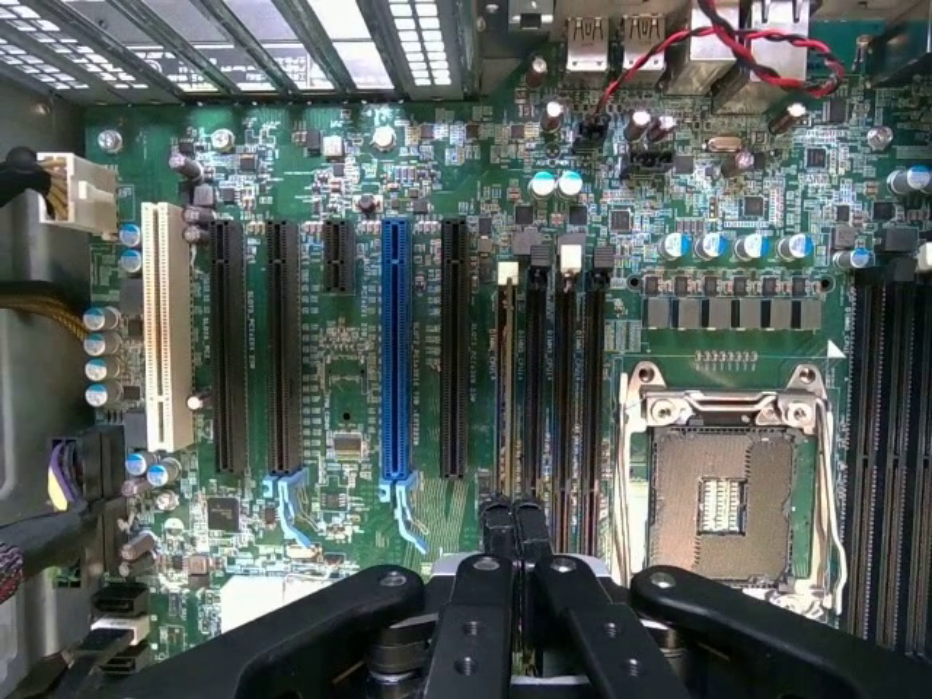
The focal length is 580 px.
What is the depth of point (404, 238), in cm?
19.4
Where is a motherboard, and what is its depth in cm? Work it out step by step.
Location: (405, 313)
Opposite edges: (91, 362), (852, 321)
Apparent size = sqrt((852 - 91)^2 + (362 - 321)^2) = 762 px
True size: about 26.8 cm
Distance from the camera = focal length * true size / apparent size = 580 * 26.8 / 762 = 20.4 cm
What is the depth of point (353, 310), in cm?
20.6
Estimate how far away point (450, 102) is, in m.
0.200
